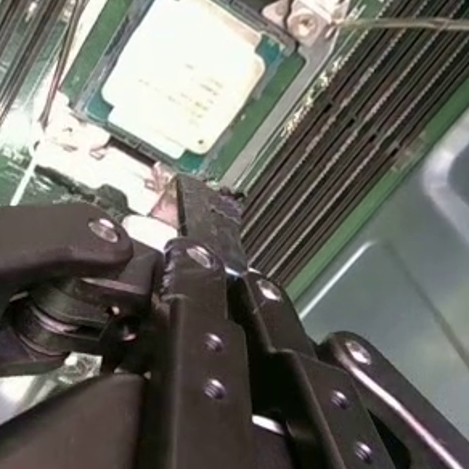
width of the cpu in scene (mm) = 43
distance from the thin lever rod at pixel (432,23) to the cpu at pixel (183,69) (mm) = 79
camera range to the cpu (mm) = 204
the thin lever rod z-depth (mm) = 197
